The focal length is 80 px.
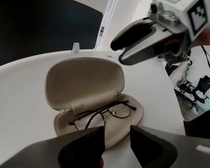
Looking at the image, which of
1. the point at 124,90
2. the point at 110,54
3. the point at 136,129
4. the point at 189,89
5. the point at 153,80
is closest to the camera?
the point at 136,129

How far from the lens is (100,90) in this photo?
0.539ft

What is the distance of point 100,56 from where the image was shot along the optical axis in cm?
49.3

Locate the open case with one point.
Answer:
[83, 82]

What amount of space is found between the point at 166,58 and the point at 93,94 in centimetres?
18.0

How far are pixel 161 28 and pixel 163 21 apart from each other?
0.021m

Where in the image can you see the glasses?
(101, 113)

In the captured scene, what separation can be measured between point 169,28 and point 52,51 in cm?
42.2

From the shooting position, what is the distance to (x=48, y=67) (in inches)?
10.12

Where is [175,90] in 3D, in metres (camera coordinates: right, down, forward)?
(2.438, 0.210, 2.067)

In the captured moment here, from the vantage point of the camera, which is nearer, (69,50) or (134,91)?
(134,91)

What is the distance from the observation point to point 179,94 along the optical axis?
1.978m

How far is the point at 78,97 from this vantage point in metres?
0.138

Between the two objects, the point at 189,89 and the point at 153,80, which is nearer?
the point at 153,80

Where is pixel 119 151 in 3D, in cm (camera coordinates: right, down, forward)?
(1.9, 11.1, 10.3)

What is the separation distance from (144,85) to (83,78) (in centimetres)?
28.0

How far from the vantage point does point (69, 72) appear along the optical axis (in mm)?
126

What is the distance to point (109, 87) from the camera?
17.6cm

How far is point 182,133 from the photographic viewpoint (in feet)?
0.444
